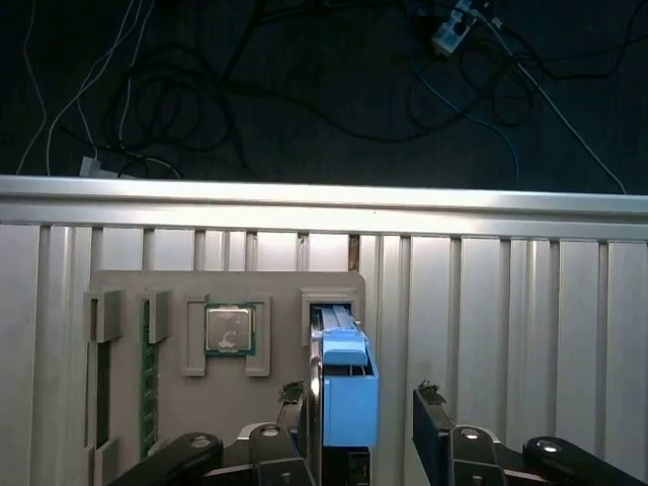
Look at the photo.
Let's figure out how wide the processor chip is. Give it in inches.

1.4 inches

